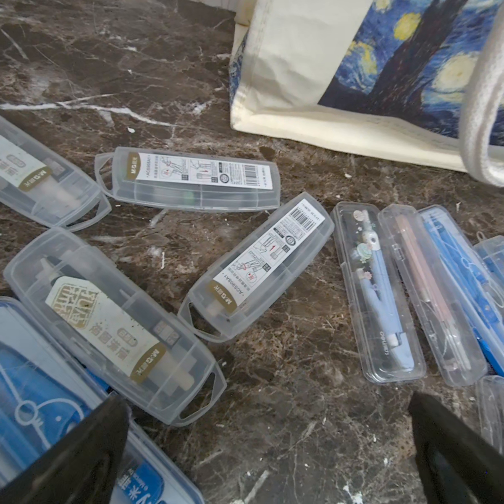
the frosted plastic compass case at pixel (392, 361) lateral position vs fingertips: 0.087 m right
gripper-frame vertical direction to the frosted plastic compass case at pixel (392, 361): down
